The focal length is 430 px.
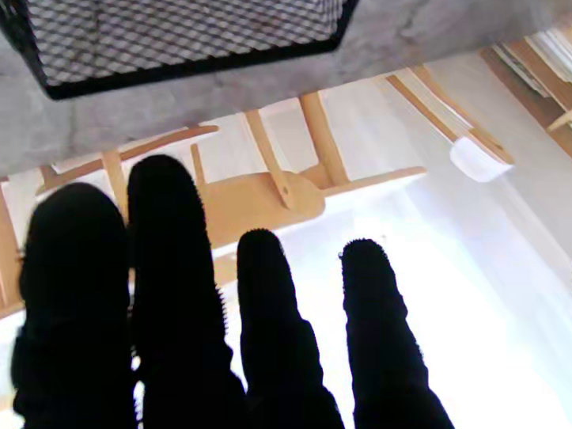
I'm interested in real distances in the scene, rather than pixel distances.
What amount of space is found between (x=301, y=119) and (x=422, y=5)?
5.29 inches

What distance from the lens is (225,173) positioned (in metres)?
0.35

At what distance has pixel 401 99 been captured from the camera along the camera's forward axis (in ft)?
1.30

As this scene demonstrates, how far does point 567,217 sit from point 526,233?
0.04 m

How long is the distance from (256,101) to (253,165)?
0.196 feet

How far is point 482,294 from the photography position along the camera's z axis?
304 mm

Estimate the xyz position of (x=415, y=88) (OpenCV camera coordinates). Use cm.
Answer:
(12.6, -12.2, 40.4)

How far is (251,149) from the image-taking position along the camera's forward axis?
36.8 cm

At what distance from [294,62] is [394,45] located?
9.4cm

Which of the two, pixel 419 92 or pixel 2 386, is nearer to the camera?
pixel 2 386

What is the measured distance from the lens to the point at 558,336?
28.8 centimetres

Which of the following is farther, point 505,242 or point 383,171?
point 383,171

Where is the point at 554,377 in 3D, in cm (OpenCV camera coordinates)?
(17.9, 10.8, 27.6)

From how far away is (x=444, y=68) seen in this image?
0.42 metres

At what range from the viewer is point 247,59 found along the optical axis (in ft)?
0.50

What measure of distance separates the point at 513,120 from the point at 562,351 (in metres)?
0.21

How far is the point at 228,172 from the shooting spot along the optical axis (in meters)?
0.36

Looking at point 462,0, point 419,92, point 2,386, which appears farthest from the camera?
point 419,92

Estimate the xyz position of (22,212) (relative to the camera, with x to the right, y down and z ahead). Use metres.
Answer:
(-0.207, -0.002, 0.357)

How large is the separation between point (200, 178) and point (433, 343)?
0.705ft

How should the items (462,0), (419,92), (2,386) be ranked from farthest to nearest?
(419,92)
(462,0)
(2,386)

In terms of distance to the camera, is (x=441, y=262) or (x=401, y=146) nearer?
(x=441, y=262)

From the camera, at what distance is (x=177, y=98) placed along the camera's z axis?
0.34 metres
